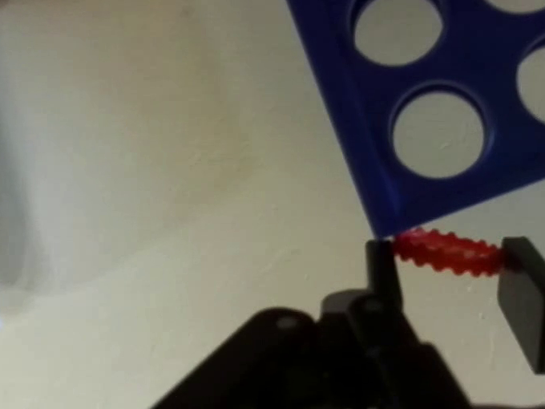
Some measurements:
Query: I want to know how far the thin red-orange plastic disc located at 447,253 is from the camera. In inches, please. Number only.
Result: 6.1
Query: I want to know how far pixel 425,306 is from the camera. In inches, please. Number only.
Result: 13.1
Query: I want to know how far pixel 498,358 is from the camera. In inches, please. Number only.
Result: 12.7
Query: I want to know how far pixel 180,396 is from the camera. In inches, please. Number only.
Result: 3.9
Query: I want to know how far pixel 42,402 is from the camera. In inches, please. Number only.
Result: 15.1
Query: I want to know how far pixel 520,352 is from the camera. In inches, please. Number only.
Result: 12.5
